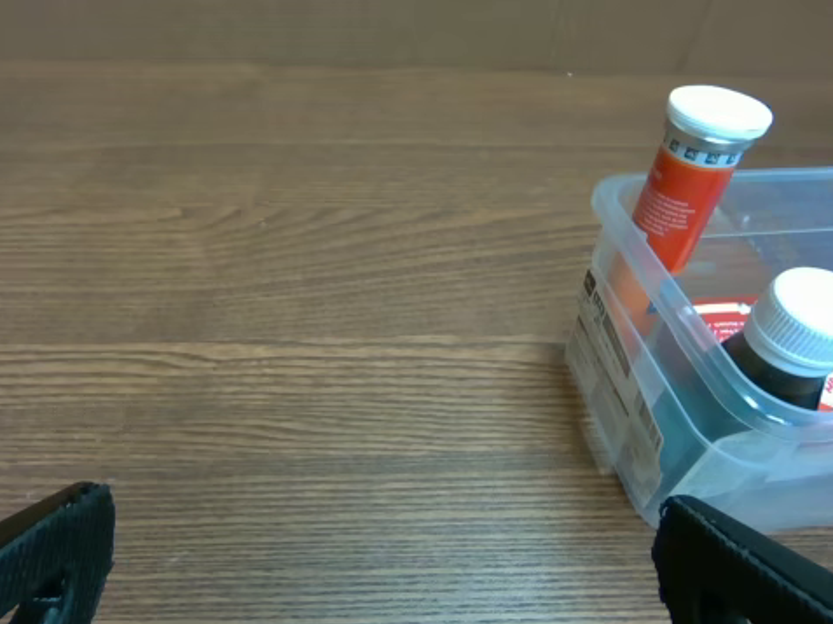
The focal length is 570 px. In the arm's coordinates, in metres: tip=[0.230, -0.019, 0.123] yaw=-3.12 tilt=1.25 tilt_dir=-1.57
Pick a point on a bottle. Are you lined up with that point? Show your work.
Bottle: at (812, 322)
Where the gripper would land if it went straight down: below the picture
Error right in the picture: about 0.129 m
Error up in the picture: about 0.072 m
Picture right, in the arm's axes = (cos(yaw), sin(yaw)) = (cos(-3.12), sin(-3.12)) = (-1.000, -0.022)
Picture up, in the arm's axes = (-sin(yaw), cos(yaw)) = (0.022, -1.000)
Move = error right * picture right + error up * picture up = 0.129 * (-1.000, -0.022) + 0.072 * (0.022, -1.000) = (-0.127, -0.075) m
Target = tip + move = (0.230, -0.019) + (-0.127, -0.075) = (0.103, -0.094) m
Length of the move = sqrt((-0.127)^2 + (-0.075)^2) = 0.147 m
Lined up (within 0.02 m)? 0.147 >= 0.02, so no
